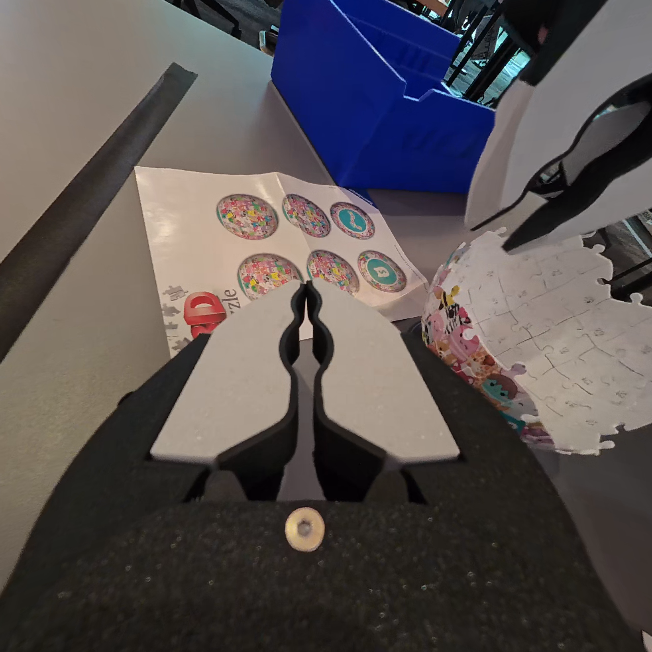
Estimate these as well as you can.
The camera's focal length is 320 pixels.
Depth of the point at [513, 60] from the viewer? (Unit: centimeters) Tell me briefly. The depth is 355.0 cm.
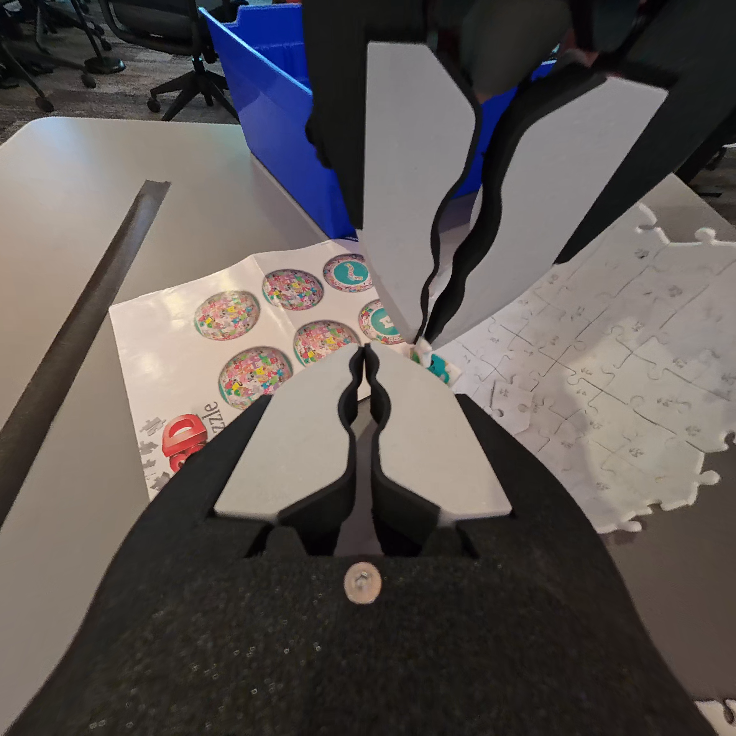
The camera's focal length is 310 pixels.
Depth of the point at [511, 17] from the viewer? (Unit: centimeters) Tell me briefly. The depth is 6.9 cm.
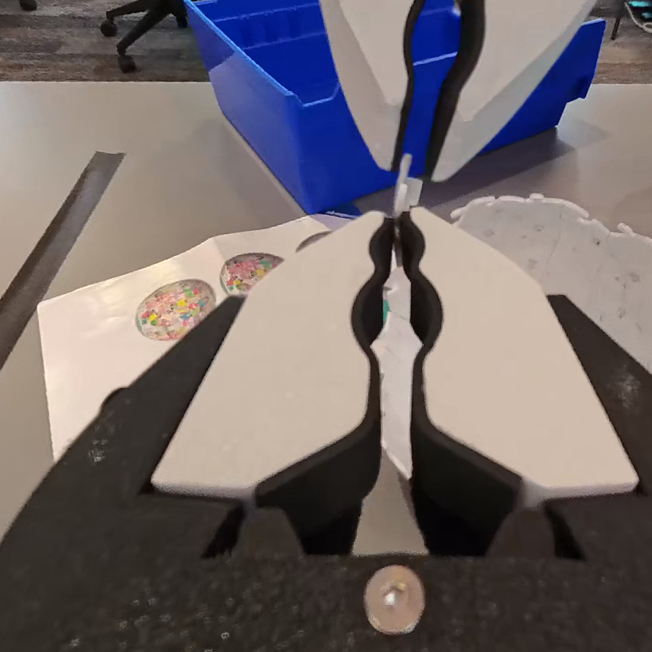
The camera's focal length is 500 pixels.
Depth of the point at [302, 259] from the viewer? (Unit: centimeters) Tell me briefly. The depth is 10.6 cm.
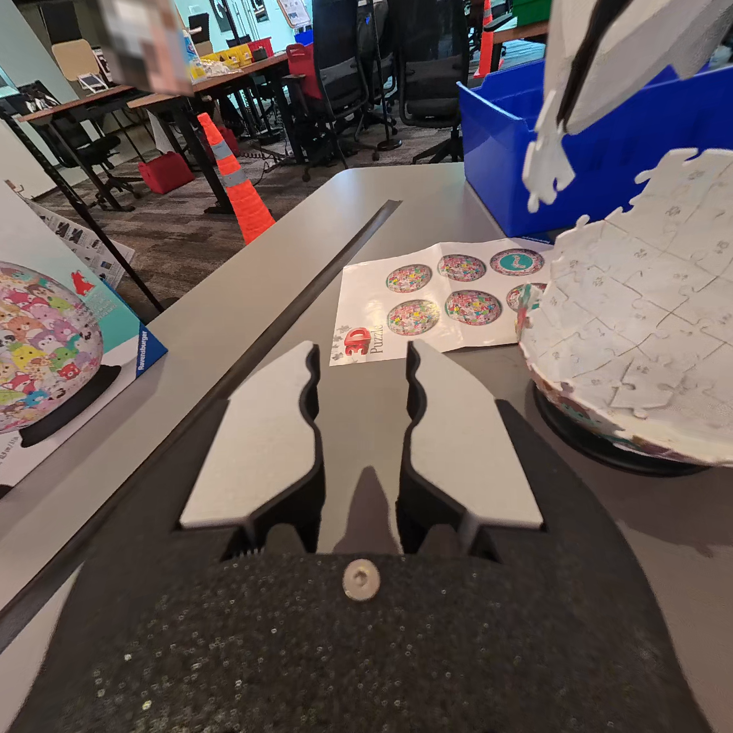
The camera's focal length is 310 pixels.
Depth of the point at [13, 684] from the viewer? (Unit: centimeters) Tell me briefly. The depth is 14.9 cm.
